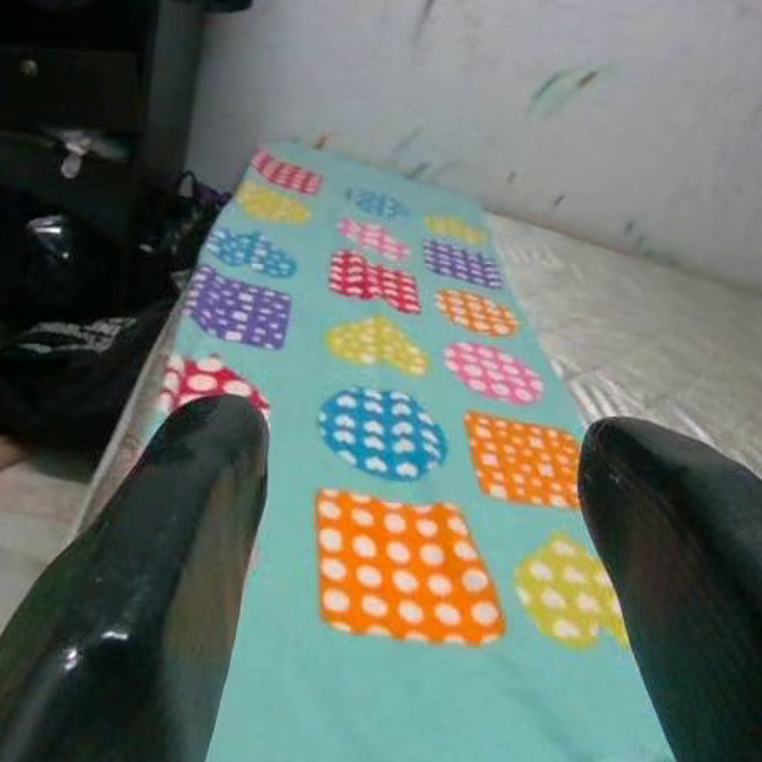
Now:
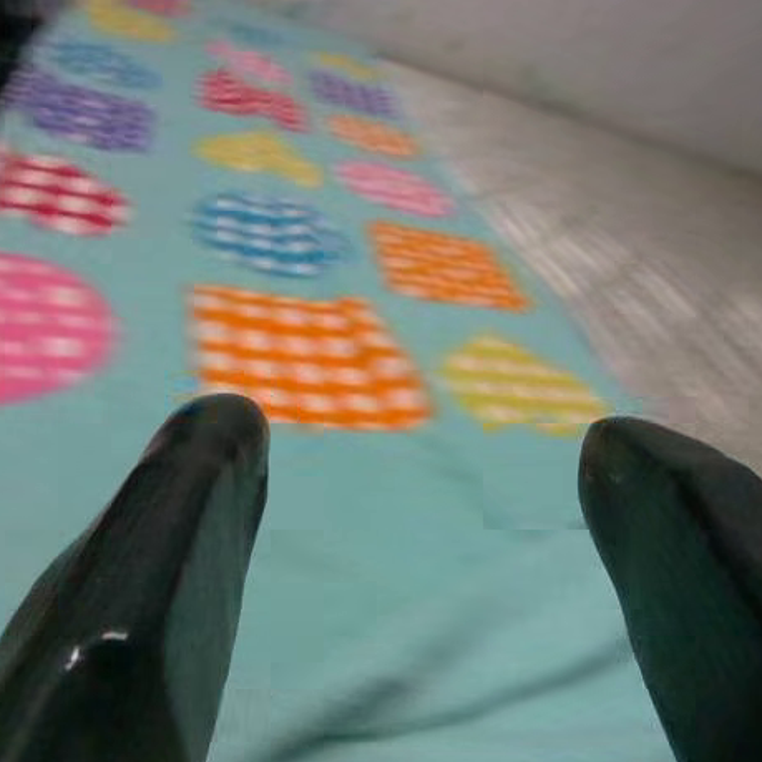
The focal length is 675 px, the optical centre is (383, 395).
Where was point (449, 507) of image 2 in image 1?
[511, 729]
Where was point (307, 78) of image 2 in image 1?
[422, 250]
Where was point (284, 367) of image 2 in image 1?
[384, 576]
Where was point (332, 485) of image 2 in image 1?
[416, 701]
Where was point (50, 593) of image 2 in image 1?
on the gripper
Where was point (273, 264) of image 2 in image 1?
[381, 466]
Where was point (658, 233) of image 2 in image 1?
[745, 408]
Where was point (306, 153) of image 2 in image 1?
[416, 337]
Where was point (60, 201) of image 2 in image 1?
hidden
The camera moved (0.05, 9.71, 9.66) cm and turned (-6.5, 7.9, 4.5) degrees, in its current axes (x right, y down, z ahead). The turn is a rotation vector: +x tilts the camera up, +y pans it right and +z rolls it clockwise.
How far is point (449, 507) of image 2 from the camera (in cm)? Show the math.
Same point in image 1: (511, 729)
Lens distortion: small
Without the rotation = (511, 729) rotated by (6.5, -7.9, -4.5) degrees = (434, 627)
Parallax in y = 627 - 507 = 120 px
Pixels from centre = 627 - 395 = 232 px
Depth = (focal length × move down - pixels from centre × move ahead) / parallax = (675 × 9.71 - 232 × 9.66) / 120 = (6554.25 - 2241.12) / 120 = 4313.13 / 120 = 35.9 cm
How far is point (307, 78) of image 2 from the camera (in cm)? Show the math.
Same point in image 1: (422, 250)
Lens distortion: small
Without the rotation = (422, 250) rotated by (6.5, -7.9, -4.5) degrees = (314, 168)
Parallax in y = 168 - 78 = 90 px
Pixels from centre = 168 - 395 = -227 px
Depth = (focal length × move down - pixels from centre × move ahead) / parallax = (675 × 9.71 - (-227) × 9.66) / 90 = (6554.25 - (-2192.82)) / 90 = 8747.07 / 90 = 97.2 cm
